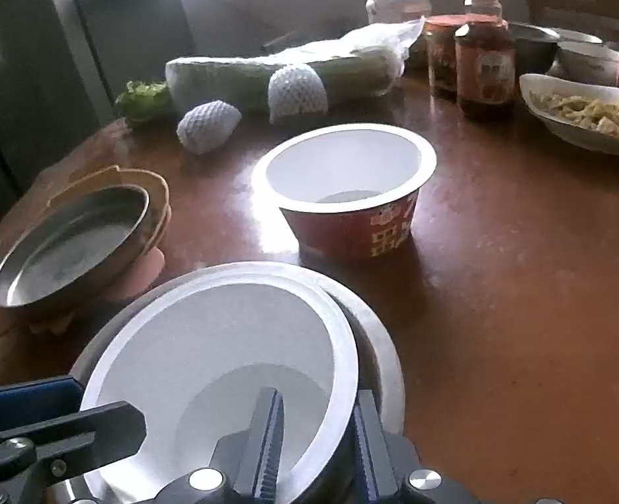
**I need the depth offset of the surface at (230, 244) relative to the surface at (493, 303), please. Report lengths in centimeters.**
The surface at (230, 244) is farther by 8.3 cm.

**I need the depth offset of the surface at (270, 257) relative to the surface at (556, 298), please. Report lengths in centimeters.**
The surface at (270, 257) is farther by 7.0 cm.

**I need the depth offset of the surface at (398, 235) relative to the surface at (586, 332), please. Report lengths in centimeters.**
The surface at (398, 235) is farther by 5.8 cm.

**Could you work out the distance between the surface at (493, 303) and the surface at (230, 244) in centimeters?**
They're about 17.8 cm apart.

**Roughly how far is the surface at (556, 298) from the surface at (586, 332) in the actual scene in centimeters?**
Around 2.7 cm, point to point.

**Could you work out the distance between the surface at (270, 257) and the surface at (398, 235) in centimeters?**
Roughly 8.4 cm in a straight line.

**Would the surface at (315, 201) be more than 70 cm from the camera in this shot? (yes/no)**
No.

